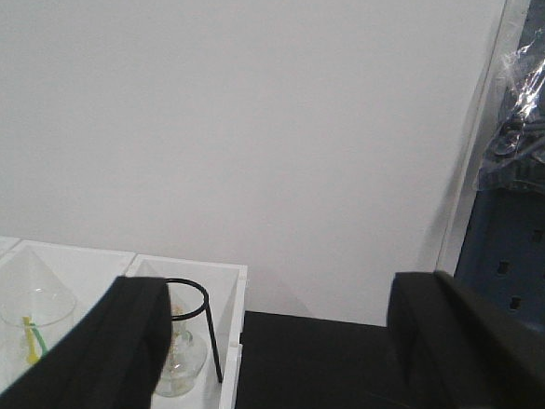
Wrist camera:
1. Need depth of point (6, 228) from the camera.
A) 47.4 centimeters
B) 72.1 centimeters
B
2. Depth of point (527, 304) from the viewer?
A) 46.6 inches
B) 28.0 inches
B
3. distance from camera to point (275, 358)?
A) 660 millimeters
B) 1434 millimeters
A
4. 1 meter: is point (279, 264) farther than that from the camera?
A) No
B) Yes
A
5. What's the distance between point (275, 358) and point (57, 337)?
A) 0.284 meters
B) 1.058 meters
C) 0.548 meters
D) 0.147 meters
A
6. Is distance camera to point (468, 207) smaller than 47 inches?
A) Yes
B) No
A
